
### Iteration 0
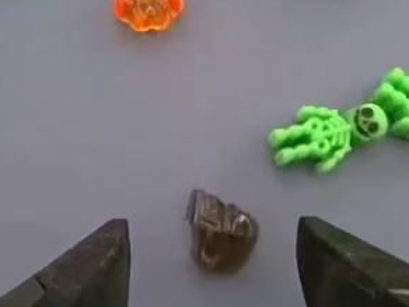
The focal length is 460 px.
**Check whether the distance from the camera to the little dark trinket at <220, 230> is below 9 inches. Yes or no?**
yes

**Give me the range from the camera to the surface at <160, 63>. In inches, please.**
5.8 inches

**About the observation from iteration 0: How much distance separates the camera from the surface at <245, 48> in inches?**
6.0 inches


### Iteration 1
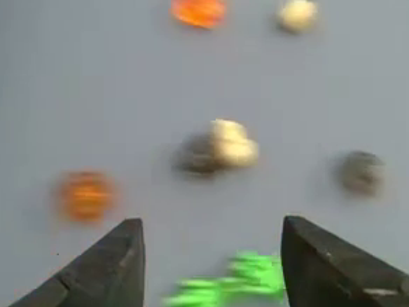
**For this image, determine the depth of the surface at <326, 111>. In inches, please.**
10.7 inches

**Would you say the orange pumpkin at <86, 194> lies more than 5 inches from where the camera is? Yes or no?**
yes

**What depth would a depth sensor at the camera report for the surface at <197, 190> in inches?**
9.0 inches

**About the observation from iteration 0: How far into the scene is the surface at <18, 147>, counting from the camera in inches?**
5.4 inches

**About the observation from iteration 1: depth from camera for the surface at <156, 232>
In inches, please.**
8.5 inches

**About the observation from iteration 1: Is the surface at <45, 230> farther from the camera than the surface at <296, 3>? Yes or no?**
no

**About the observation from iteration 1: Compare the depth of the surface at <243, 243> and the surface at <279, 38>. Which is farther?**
the surface at <279, 38>

